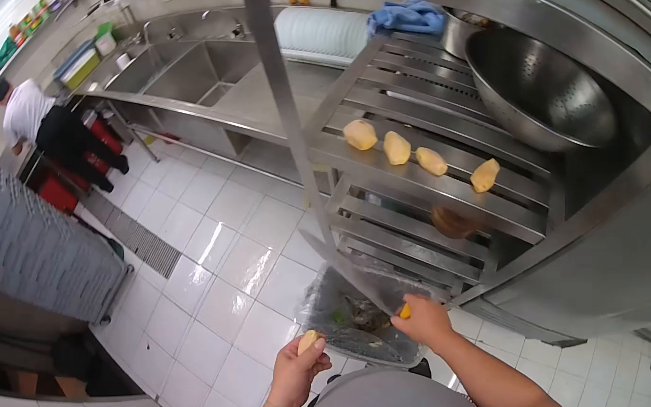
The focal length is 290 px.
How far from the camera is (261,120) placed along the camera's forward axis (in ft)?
3.07

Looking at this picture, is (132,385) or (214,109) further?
(132,385)

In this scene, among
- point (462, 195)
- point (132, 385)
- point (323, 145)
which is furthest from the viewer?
point (132, 385)

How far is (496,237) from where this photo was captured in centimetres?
67.0

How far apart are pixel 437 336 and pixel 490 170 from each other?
0.30m

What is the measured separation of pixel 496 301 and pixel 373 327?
531 mm

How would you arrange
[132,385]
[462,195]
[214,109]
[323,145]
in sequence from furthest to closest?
1. [132,385]
2. [214,109]
3. [323,145]
4. [462,195]

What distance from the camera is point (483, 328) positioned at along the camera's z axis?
1.11 metres

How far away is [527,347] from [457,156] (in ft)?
3.63

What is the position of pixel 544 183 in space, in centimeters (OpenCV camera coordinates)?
(37.7, -4.6, 40.4)

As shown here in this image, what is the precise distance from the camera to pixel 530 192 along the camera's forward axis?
40.1 cm

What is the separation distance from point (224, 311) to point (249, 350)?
0.824 feet

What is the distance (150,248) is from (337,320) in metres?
1.30

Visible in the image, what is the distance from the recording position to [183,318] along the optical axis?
136.3 cm

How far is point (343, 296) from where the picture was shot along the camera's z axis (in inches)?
42.50

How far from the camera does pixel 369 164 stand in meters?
0.46

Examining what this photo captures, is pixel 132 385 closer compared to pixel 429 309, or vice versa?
pixel 429 309

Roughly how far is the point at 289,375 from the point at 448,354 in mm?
275

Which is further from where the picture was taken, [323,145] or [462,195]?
[323,145]

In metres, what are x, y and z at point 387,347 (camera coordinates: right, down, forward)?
(0.193, 0.456, 0.831)

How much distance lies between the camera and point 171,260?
152.8cm

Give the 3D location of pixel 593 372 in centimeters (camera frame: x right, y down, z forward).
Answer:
(123.8, 75.5, 73.3)

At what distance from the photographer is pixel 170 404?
3.763 feet
